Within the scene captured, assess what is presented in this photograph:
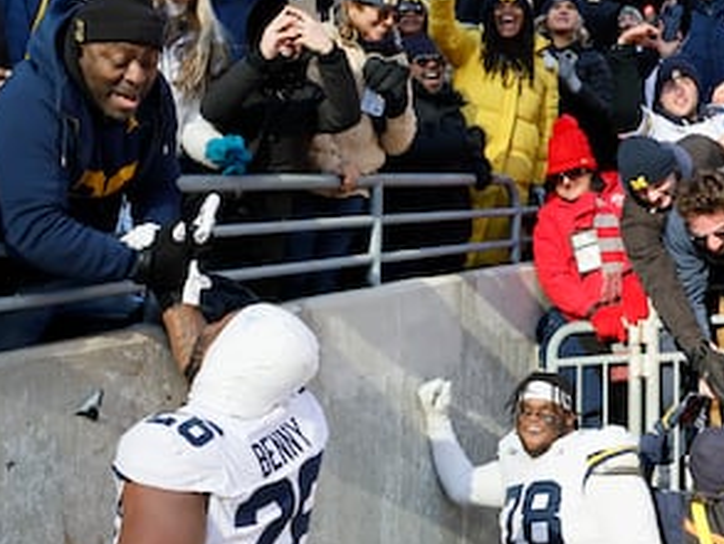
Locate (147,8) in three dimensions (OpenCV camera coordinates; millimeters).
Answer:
(-644, -788, 4159)

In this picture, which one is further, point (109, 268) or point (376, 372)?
point (376, 372)

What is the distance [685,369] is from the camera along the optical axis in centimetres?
712

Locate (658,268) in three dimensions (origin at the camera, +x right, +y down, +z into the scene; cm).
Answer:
(149, -2, 683)

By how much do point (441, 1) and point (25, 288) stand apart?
370 centimetres

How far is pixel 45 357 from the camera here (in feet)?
14.6

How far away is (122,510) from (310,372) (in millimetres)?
563

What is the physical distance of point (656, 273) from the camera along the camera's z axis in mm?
6819

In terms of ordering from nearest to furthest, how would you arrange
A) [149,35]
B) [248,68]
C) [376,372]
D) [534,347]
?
[149,35] → [248,68] → [376,372] → [534,347]

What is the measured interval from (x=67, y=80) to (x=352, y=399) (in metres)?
2.33

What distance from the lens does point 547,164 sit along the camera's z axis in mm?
7859

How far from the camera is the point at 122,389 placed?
4736 millimetres

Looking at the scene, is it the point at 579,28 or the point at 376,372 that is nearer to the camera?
the point at 376,372

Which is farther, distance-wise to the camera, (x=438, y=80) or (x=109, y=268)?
(x=438, y=80)

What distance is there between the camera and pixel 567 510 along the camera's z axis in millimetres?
5922

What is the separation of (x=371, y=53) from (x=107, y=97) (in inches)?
91.9

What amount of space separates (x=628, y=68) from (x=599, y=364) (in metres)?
1.81

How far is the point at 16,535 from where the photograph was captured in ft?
14.1

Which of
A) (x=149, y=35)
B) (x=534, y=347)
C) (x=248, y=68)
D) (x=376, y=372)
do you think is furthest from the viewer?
(x=534, y=347)

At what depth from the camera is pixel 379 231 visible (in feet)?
21.3

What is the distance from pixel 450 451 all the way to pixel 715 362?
1.34 meters

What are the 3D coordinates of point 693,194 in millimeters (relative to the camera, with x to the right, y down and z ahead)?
(1599, -376, 6569)

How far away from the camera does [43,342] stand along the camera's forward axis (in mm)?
4708
